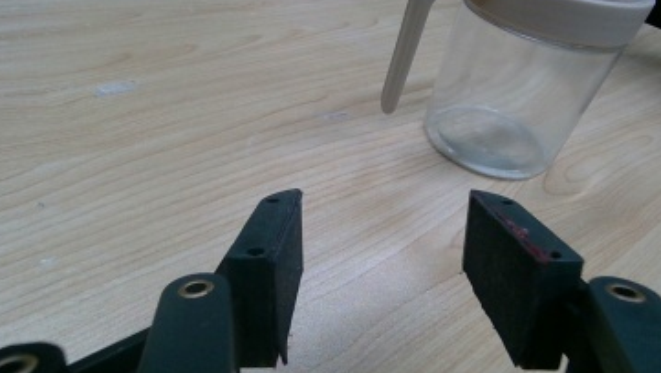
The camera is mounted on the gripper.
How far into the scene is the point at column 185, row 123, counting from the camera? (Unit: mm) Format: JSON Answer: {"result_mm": 218}
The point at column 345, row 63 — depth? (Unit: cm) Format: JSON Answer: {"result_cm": 29.3}
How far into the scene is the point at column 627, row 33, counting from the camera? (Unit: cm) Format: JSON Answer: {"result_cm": 16.0}
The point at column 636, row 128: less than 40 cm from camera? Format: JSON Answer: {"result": true}
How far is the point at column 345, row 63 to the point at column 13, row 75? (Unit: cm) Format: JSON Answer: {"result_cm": 20.0}
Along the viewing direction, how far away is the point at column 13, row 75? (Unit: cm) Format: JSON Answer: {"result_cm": 23.1}
